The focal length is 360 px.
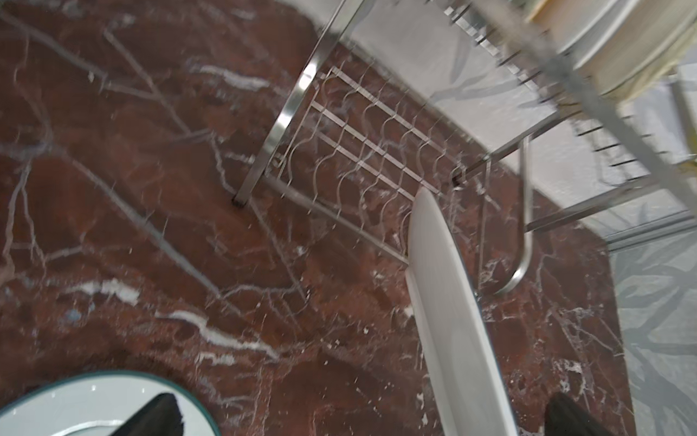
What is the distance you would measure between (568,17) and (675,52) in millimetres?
69

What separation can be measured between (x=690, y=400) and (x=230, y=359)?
2.800 feet

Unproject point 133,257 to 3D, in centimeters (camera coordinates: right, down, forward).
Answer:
(-20.5, 3.5, 35.8)

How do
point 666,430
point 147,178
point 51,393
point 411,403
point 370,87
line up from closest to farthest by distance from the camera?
point 51,393
point 147,178
point 411,403
point 370,87
point 666,430

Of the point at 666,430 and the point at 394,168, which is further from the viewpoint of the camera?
the point at 666,430

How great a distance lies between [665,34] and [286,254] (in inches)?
14.82

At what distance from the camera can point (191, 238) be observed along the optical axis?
0.390 meters

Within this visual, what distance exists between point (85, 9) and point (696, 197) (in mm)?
599

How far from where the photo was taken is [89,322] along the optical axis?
1.066 feet

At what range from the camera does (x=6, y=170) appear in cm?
33.0

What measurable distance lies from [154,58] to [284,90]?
16.2 centimetres

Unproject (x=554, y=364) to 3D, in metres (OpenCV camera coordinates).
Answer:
(0.358, 0.236, 0.624)

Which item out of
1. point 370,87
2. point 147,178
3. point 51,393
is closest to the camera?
point 51,393

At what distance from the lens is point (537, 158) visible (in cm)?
77.3

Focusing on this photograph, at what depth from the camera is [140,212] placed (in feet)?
1.224

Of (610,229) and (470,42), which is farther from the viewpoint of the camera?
(610,229)

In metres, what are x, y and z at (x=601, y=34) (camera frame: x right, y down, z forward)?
(0.153, -0.103, 0.211)

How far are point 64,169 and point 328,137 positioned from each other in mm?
306

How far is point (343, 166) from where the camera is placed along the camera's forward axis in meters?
0.528

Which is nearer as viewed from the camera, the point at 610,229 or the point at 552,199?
the point at 552,199

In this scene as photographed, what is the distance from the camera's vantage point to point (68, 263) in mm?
331

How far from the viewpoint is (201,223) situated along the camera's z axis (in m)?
0.401

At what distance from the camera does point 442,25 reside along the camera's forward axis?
0.596 meters
